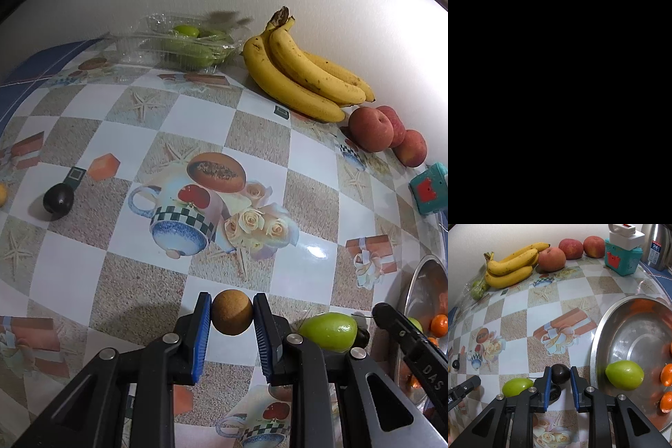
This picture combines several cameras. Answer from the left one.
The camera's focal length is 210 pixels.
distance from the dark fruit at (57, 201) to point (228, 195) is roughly 5.6in
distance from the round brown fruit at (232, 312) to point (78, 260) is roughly 4.9in
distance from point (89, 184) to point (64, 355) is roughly 5.7in
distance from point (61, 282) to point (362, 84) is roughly 17.5in
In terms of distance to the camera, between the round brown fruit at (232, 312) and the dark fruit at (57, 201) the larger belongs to the dark fruit.
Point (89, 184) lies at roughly 6.2in from the camera.
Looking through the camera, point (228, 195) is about 7.1in away.
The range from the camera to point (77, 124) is 6.7in.
